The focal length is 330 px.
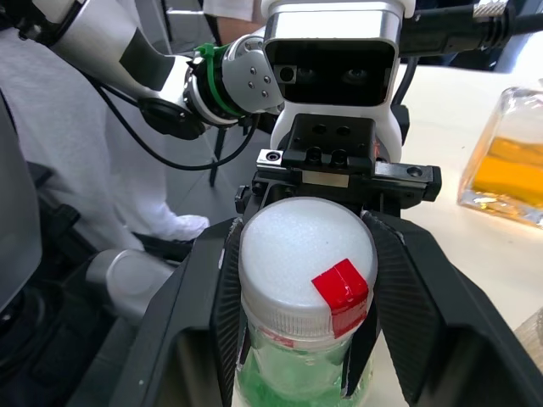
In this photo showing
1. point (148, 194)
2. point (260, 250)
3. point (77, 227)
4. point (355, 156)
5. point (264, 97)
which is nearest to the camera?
point (260, 250)

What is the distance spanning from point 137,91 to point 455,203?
340mm

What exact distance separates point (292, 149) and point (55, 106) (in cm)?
60.9

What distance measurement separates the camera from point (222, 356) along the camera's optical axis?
0.064 metres

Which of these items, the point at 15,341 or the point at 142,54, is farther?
the point at 15,341

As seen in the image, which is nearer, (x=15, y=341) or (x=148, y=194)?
(x=15, y=341)

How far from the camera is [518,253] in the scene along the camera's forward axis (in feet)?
1.024

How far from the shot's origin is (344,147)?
134mm

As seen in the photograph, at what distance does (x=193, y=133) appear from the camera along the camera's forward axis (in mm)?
314

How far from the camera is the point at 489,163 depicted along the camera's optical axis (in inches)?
12.61

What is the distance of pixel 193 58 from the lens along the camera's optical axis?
0.277m

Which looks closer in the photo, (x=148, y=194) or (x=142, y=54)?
(x=142, y=54)

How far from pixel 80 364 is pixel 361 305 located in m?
0.451

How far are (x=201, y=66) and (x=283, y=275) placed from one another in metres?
0.234

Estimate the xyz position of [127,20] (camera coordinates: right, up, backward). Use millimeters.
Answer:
(-114, 145, -269)

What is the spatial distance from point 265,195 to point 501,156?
286 mm

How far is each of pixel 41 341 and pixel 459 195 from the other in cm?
48.7

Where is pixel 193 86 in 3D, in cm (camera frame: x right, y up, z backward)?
(-6.2, 9.3, -27.5)

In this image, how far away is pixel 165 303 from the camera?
6.3cm

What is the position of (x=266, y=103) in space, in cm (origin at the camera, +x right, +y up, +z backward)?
(-0.2, 7.6, -26.6)

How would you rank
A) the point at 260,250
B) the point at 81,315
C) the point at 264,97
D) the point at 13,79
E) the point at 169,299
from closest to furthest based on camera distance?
the point at 169,299 < the point at 260,250 < the point at 264,97 < the point at 81,315 < the point at 13,79

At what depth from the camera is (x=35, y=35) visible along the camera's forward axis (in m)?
0.233

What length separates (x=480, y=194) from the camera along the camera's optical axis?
0.341 metres
